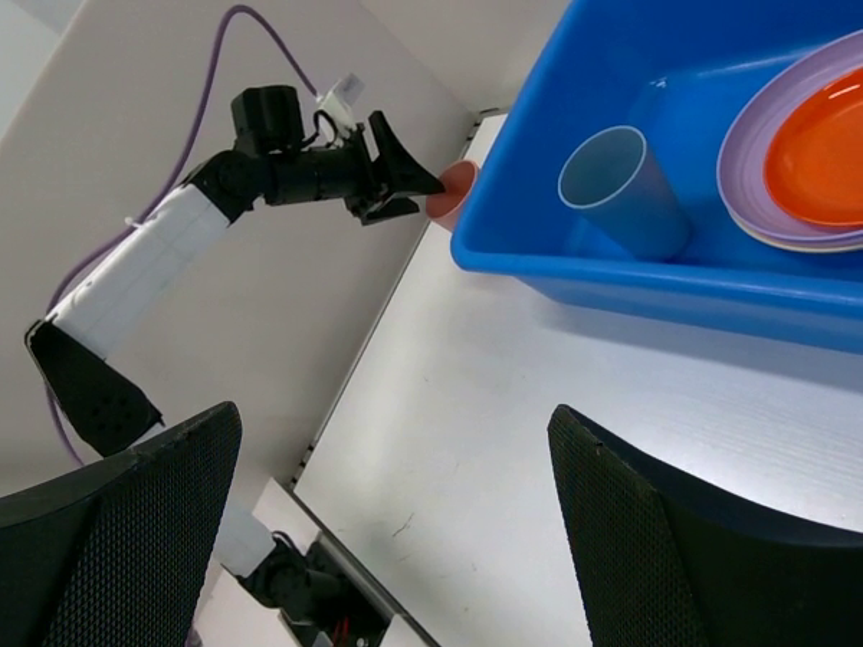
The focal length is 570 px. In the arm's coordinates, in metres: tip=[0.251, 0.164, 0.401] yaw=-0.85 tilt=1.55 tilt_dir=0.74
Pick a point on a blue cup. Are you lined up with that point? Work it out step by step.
Blue cup: at (640, 193)
Spot straight below the gripper: (823, 635)
Offset right in the image ≈ 0.020 m (measured in the arm's xy plane; from this camera angle, the point appears left of the landing spot)
Offset up in the image ≈ 0.322 m
Image right, in the arm's axes = (cos(yaw), sin(yaw)) = (cos(-0.85), sin(-0.85)) = (0.660, -0.751)
Image up, in the arm's axes = (-sin(yaw), cos(yaw)) = (0.751, 0.660)
Move = offset right · image right + offset up · image up = 0.020 · (0.660, -0.751) + 0.322 · (0.751, 0.660) = (0.255, 0.198) m
Target = tip + move = (0.251, 0.164) + (0.255, 0.198) = (0.506, 0.362) m
Length of the move = √(0.255² + 0.198²) = 0.323 m
Lined up (within 0.02 m)? 0.323 ≥ 0.02, so no
